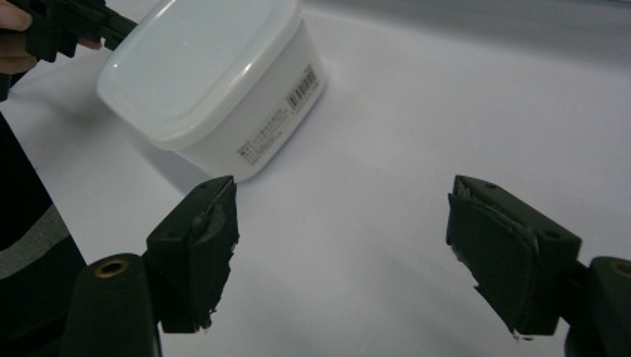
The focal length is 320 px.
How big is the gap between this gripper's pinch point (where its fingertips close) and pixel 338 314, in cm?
7.4

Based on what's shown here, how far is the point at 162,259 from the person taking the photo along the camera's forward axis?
0.068 metres

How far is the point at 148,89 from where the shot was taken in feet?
0.603

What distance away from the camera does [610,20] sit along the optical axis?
17.0 cm

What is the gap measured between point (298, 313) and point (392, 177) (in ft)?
0.283

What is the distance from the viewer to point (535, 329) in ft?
0.224

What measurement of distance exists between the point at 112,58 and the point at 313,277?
19.2 centimetres

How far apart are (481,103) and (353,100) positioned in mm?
75

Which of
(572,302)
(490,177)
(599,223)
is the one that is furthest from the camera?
(490,177)

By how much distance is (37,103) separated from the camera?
1.221ft

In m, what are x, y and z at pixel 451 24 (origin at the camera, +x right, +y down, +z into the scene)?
(0.088, -0.099, 0.207)

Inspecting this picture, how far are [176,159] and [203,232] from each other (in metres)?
0.190

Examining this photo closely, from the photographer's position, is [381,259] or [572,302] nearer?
[572,302]

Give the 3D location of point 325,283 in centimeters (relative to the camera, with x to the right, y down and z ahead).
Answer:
(0.5, 5.4, 16.5)

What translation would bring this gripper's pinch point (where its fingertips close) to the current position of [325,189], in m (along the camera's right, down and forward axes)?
(-0.003, 0.000, 0.077)

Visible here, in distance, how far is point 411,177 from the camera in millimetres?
173

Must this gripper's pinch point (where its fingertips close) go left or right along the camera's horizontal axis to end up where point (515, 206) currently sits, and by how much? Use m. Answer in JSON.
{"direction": "right", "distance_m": 0.039}

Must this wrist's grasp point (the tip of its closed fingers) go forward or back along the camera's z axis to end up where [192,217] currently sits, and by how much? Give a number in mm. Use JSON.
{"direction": "back", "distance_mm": 36}

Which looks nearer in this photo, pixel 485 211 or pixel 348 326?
pixel 485 211

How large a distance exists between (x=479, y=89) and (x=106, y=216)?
0.899ft

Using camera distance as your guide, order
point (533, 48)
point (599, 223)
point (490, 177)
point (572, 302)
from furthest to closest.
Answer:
point (533, 48) → point (490, 177) → point (599, 223) → point (572, 302)

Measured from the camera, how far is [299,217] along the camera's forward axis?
18.7cm

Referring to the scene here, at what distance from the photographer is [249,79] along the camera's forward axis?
160mm

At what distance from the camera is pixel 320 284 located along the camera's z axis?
0.544 ft

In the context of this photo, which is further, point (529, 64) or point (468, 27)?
point (468, 27)

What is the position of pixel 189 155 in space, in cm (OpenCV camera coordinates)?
(-6.8, -1.2, 17.5)

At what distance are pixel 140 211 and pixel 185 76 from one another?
11.6 cm
